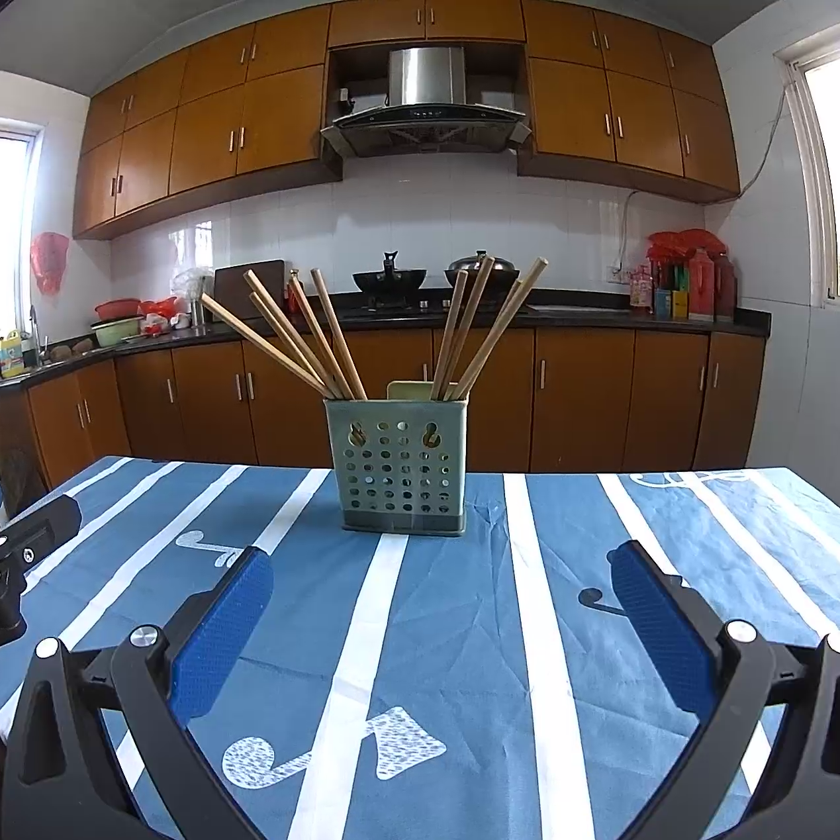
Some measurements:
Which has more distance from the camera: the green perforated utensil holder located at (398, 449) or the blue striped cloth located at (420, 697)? The green perforated utensil holder
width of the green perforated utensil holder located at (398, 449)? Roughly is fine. 128 mm
